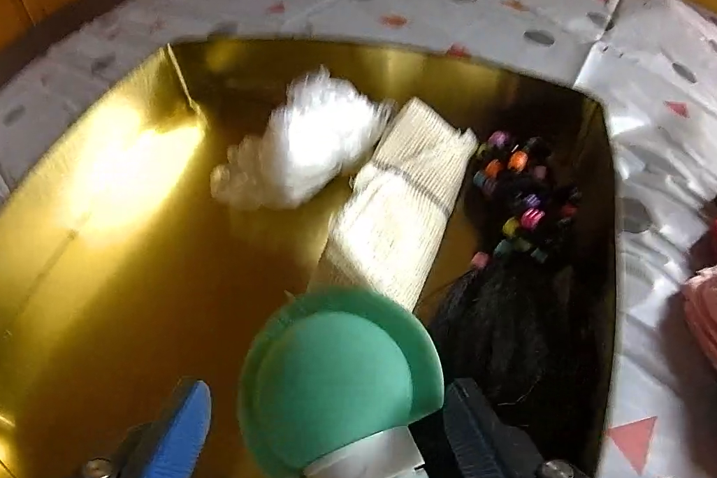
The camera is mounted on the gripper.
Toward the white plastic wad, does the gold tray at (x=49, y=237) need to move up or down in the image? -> up
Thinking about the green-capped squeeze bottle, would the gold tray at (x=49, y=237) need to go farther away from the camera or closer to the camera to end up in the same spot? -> closer
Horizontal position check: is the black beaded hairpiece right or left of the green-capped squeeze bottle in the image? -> right
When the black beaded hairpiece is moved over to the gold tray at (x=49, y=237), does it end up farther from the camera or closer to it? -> farther
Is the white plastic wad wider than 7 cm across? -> no
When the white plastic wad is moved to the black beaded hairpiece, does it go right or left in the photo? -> right
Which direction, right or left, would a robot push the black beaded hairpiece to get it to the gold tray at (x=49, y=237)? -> left
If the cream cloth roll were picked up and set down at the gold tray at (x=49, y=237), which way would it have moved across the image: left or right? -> left
